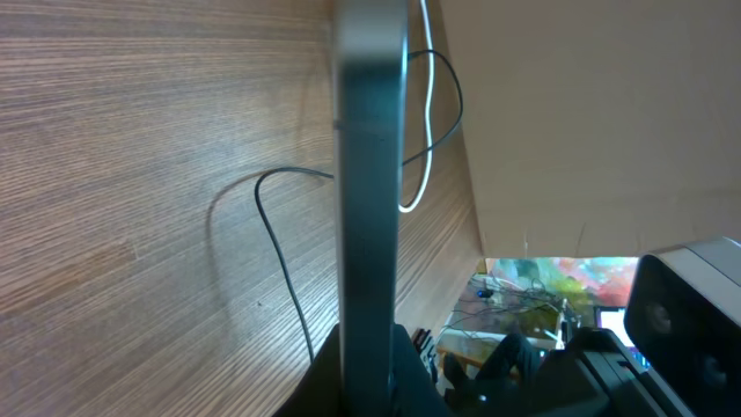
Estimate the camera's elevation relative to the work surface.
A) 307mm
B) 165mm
A) 307mm
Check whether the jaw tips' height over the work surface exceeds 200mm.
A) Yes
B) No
A) Yes
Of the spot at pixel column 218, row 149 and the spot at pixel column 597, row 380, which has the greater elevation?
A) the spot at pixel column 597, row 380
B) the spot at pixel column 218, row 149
A) the spot at pixel column 597, row 380
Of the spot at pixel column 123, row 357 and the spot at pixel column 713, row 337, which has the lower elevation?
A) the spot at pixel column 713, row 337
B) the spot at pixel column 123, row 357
B) the spot at pixel column 123, row 357
